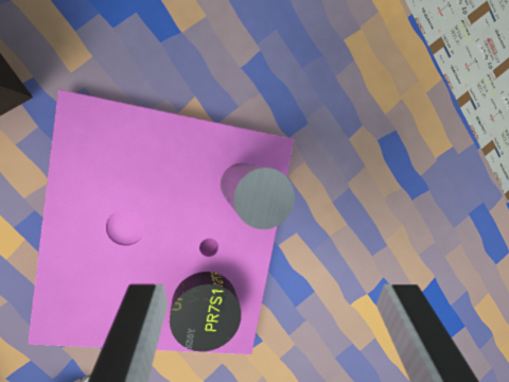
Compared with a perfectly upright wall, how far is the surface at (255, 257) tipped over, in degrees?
roughly 90°
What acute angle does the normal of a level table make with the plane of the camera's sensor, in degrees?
roughly 76°
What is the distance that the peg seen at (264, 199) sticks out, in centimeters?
roughly 6.1 cm
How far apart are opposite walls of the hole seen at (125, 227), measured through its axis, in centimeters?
roughly 2.3 cm
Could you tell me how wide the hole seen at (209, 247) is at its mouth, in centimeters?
roughly 1.3 cm
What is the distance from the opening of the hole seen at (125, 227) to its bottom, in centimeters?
roughly 0.3 cm
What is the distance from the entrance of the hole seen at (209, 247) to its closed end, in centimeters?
roughly 0.9 cm
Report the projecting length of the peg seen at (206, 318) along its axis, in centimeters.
roughly 1.9 cm
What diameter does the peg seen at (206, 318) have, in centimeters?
roughly 4.3 cm
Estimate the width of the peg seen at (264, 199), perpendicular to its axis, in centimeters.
roughly 2.8 cm
